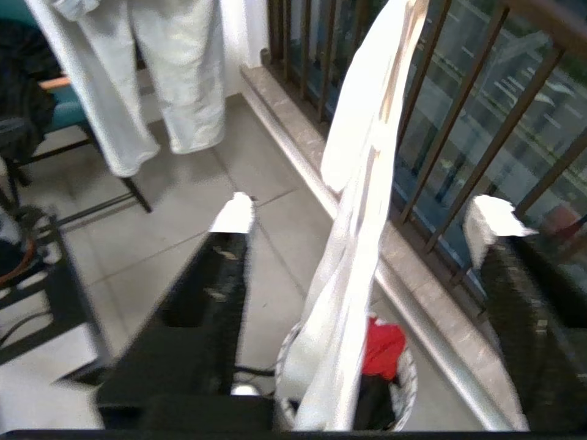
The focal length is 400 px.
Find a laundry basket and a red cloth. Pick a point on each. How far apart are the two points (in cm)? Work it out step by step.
Laundry basket: pixel (402, 393), depth ≈ 100.8 cm
Red cloth: pixel (386, 340), depth ≈ 105.1 cm
Gap in the image plane ≈ 12.9 cm
Depth gap = 105.1 - 100.8 = 4.3 cm
Distance = sqrt(gap in the image plane^2 + depth gap^2) = sqrt(12.9^2 + 4.3^2) = 13.6 cm
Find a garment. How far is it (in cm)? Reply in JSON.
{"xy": [173, 26], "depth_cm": 94.0}
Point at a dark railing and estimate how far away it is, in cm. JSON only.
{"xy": [554, 124], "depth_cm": 70.5}
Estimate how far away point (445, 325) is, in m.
1.106
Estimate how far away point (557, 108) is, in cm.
68.4
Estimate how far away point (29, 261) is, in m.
0.533
